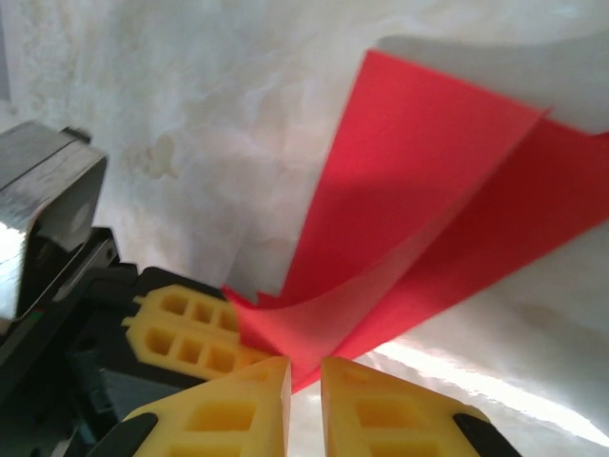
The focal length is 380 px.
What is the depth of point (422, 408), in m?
0.07
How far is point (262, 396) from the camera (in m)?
0.07
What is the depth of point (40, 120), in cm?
44.5
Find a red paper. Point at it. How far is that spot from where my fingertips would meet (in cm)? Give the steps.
Where the fingertips would meet: at (307, 374), depth ≈ 9.3 cm
Red paper: at (447, 180), depth ≈ 10.5 cm
Ahead = object depth − fingertip depth = 10.5 − 9.3 = 1.2 cm
Right of the fingertips ≈ 4.0 cm
Down from the fingertips ≈ -5.0 cm
Straight-line distance = √(ahead² + right² + down²) = √(1.2² + 4.0² + (-5.0)²) = 6.5 cm
